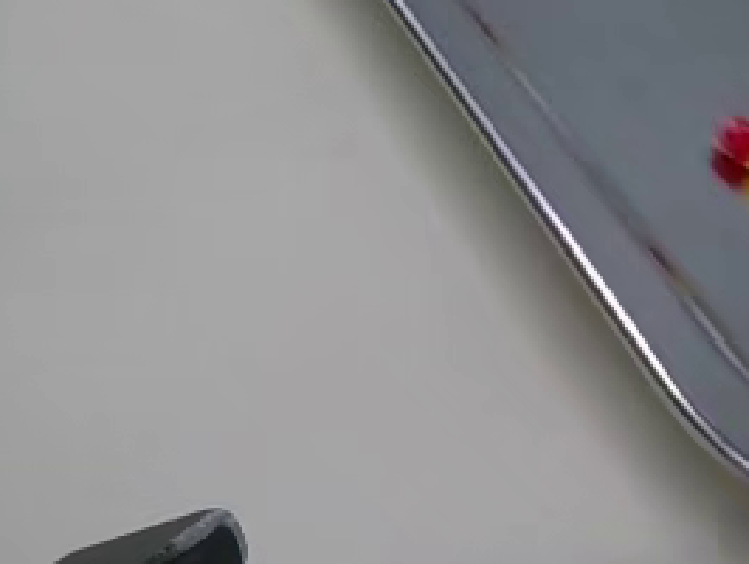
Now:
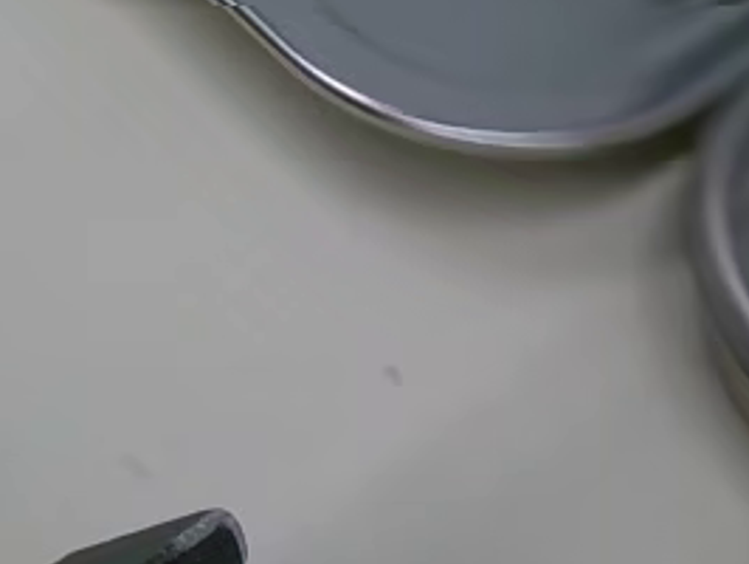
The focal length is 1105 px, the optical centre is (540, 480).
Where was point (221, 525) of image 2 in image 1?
on the gripper
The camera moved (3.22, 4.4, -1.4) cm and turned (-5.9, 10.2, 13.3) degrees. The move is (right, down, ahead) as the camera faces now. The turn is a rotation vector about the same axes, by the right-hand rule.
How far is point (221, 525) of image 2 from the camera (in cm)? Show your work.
Match in image 1: it moves with the camera, so can't triangulate
Depth by eye ~ 9.7 cm
